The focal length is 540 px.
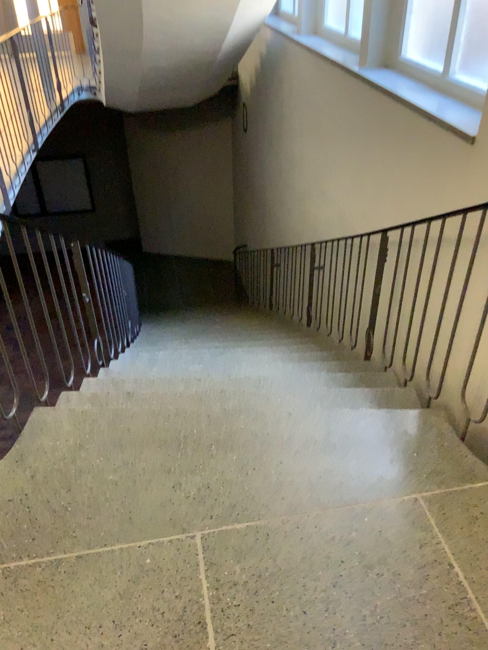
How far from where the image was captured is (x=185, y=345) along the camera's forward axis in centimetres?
362

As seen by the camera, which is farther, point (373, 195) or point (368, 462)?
point (373, 195)

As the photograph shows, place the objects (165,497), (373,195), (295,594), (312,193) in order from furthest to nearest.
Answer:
(312,193), (373,195), (165,497), (295,594)

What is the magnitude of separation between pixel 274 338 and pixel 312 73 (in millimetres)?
2114

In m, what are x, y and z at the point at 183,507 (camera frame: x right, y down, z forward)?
(-0.19, 0.61, 1.73)

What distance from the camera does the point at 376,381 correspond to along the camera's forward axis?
2717 millimetres

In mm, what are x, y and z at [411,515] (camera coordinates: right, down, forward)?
(525, 615, 1688)

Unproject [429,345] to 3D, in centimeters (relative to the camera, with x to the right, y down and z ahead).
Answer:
(84, 12, 245)

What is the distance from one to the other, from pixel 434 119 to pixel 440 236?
0.66 metres

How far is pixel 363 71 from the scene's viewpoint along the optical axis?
11.4 ft

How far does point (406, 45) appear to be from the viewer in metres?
3.46

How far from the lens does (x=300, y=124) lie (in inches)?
184

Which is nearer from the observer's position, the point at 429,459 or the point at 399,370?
the point at 429,459

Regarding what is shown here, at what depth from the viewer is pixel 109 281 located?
3.58 meters

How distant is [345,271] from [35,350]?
2348 millimetres

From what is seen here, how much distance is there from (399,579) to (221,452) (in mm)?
708

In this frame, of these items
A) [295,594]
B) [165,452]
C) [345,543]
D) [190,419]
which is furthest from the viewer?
[190,419]

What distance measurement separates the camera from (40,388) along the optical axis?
2.19m

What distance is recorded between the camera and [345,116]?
12.6 feet

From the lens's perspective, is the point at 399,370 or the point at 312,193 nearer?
the point at 399,370

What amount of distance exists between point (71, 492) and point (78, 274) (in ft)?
4.30

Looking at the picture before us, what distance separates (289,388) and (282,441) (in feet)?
1.86

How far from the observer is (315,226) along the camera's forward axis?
4648 mm
